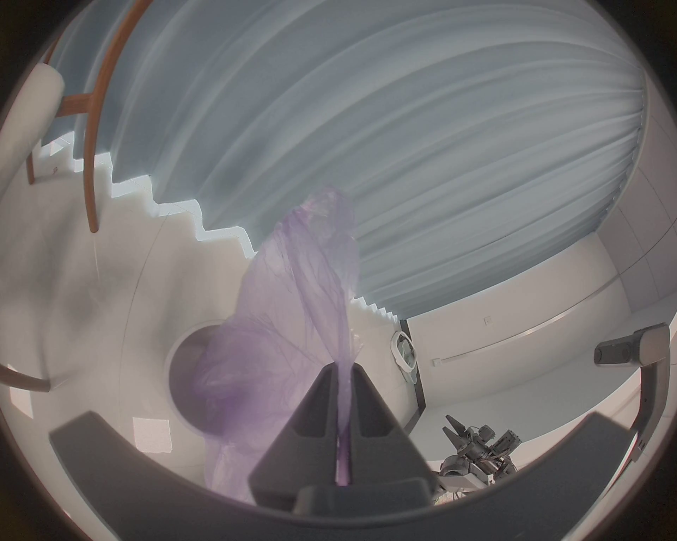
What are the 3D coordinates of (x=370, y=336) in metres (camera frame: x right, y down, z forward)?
(0.250, 0.513, 1.365)

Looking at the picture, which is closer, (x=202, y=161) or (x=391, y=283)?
(x=202, y=161)

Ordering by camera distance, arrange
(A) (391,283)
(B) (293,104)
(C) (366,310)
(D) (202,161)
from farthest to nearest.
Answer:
1. (C) (366,310)
2. (A) (391,283)
3. (D) (202,161)
4. (B) (293,104)

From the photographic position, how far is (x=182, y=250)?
49.9cm

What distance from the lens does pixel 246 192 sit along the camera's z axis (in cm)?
49.4

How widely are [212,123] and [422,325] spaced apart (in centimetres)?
218.4

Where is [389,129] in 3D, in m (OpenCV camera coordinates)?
(0.138, -0.383, 0.407)

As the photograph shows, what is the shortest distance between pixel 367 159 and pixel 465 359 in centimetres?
201.8

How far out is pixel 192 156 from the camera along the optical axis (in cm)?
35.5

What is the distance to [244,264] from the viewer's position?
2.348ft

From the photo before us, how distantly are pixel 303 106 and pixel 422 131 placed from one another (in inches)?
12.11

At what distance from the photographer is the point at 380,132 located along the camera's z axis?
1.370ft

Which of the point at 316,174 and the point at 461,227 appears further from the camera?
the point at 461,227

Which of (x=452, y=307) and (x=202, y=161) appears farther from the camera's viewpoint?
(x=452, y=307)

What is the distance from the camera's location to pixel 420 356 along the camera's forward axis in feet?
5.791

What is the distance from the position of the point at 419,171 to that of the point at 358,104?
12.36 inches

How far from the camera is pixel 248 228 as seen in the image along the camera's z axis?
0.641 m

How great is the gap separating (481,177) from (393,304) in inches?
45.22

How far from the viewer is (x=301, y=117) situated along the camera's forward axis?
12.56 inches

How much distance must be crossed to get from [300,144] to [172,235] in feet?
1.680

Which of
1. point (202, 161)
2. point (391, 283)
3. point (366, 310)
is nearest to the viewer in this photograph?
point (202, 161)

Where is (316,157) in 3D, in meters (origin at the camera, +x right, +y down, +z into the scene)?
(-0.065, -0.326, 0.473)

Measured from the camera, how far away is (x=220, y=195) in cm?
45.1
